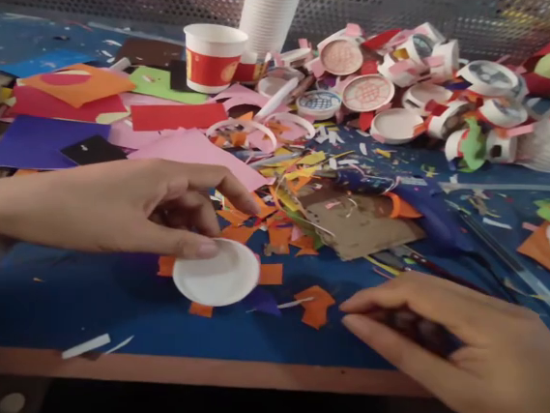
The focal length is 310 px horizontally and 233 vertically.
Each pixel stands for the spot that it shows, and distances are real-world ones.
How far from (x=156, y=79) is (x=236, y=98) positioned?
0.351 ft

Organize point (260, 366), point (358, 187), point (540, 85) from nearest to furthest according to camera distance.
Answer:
point (260, 366), point (358, 187), point (540, 85)

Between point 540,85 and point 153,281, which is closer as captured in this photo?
point 153,281

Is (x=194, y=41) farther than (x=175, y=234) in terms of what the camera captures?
Yes

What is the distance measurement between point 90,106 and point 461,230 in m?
0.387

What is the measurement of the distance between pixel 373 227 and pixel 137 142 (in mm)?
241

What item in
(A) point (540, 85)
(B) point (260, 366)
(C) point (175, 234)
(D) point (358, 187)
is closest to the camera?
(C) point (175, 234)

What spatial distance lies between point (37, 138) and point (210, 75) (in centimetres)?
20.3

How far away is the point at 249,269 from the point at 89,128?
0.231 metres

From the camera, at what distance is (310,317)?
0.230 metres

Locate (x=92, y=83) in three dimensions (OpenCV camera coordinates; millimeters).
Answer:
(-207, -187, 315)

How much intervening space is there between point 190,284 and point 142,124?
8.87 inches

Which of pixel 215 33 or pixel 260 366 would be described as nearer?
pixel 260 366

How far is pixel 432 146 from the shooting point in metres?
0.404

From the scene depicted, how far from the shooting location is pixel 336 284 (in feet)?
0.827

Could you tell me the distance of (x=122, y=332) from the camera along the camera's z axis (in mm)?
190

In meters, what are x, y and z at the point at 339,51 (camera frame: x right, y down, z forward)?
(0.072, -0.239, 0.368)

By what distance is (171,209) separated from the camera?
21.4 cm

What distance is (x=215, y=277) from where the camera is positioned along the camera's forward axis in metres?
0.198

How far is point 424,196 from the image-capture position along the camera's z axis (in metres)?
0.317

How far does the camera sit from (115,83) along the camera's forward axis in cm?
32.6

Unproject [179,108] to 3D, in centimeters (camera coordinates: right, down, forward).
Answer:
(-10.8, -14.7, 33.2)

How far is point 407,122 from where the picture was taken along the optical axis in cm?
38.1
